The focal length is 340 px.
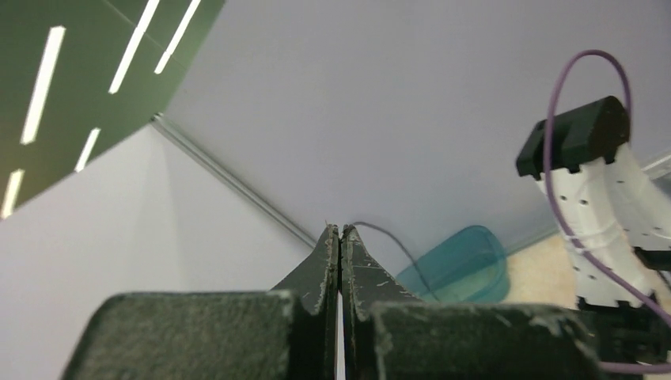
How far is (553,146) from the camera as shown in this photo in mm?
430

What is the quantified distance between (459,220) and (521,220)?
0.16 meters

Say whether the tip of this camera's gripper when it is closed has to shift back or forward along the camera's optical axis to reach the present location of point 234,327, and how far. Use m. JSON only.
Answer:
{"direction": "back", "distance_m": 0.109}

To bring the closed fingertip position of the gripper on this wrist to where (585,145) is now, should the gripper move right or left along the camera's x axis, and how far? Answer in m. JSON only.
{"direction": "right", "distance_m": 0.276}

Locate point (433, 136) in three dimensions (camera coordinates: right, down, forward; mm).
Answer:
(231, -134, 859)

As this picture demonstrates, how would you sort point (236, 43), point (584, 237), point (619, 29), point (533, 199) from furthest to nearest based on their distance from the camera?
point (533, 199) → point (236, 43) → point (619, 29) → point (584, 237)

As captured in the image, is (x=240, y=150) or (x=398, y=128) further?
(x=240, y=150)

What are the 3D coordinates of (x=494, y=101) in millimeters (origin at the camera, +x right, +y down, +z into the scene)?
(354, -203, 783)

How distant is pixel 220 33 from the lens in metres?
0.83

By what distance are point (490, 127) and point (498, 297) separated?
0.41 m

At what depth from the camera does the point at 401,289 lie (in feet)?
0.27

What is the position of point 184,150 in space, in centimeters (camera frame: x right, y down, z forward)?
(-46.3, -11.6, 100.8)

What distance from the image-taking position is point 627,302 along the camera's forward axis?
0.41 meters

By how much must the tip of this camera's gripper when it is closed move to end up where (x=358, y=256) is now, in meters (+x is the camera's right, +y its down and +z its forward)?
(0.005, 0.001, -0.044)

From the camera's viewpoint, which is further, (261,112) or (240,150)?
(240,150)

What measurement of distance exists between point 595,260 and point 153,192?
0.92 m

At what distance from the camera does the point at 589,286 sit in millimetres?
430

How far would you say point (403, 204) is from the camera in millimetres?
985

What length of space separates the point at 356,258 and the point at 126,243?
0.82m

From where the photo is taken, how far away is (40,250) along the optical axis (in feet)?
2.10

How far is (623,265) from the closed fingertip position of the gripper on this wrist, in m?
0.43

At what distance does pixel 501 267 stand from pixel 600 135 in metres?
0.50

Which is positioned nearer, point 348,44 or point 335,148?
point 348,44

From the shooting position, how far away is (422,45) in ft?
2.47

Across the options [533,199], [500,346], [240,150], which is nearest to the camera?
[500,346]

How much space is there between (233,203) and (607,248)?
2.921 feet

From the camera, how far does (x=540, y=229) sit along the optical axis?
2.942 ft
